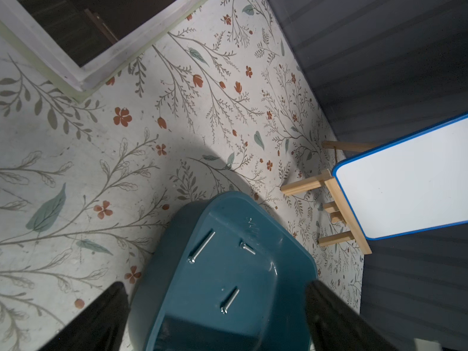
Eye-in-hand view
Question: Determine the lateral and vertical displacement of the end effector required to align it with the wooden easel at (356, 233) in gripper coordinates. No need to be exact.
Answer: It's 25 cm right and 15 cm down.

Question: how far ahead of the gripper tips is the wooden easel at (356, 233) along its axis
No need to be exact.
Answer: Around 21 cm forward.

